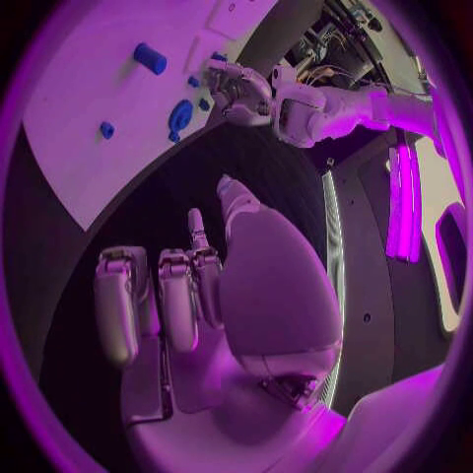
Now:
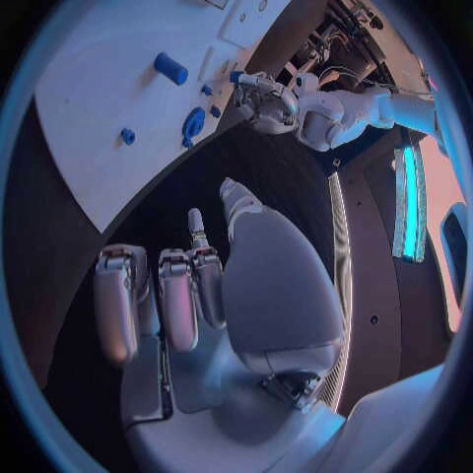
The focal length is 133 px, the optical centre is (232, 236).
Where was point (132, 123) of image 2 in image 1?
[112, 116]
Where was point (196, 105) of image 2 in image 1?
[182, 98]
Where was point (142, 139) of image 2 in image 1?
[124, 133]
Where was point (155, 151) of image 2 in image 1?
[139, 145]
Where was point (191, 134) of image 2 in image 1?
[178, 128]
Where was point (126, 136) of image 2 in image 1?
[105, 130]
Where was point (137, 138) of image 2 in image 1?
[117, 132]
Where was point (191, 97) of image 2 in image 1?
[177, 88]
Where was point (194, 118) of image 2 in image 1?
[181, 111]
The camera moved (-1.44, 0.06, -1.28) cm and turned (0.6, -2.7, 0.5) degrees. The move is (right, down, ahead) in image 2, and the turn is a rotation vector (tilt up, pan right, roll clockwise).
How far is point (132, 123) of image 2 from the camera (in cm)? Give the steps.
In image 1: (112, 116)
Lens distortion: too large to triangulate
Depth by eye ≈ 11.0 cm
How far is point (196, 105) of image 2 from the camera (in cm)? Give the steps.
In image 1: (182, 98)
Lens distortion: too large to triangulate
Depth by eye ≈ 21.1 cm
